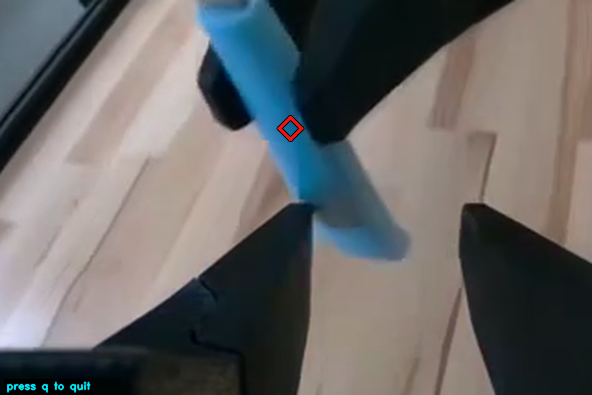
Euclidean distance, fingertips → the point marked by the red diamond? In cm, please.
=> 3.1 centimetres
